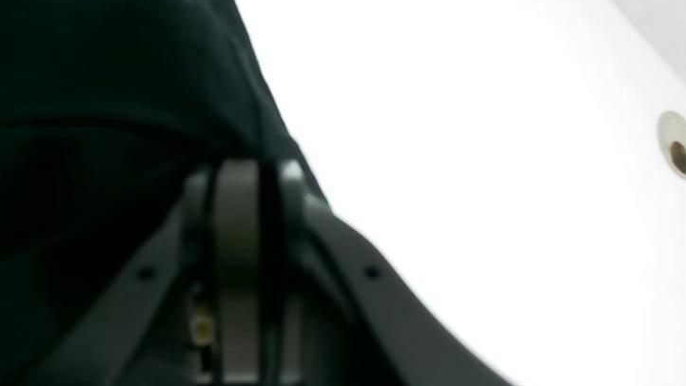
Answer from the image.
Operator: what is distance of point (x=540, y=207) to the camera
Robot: Close to 38.8cm.
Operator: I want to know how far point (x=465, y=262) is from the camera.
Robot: About 33.6cm.
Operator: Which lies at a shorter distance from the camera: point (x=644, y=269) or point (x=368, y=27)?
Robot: Point (x=368, y=27) is in front.
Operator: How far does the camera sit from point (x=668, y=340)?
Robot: 43.9cm.
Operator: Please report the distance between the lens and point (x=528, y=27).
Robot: Somewhere near 43.5cm.
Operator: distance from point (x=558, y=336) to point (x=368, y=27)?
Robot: Roughly 23.7cm in a straight line.
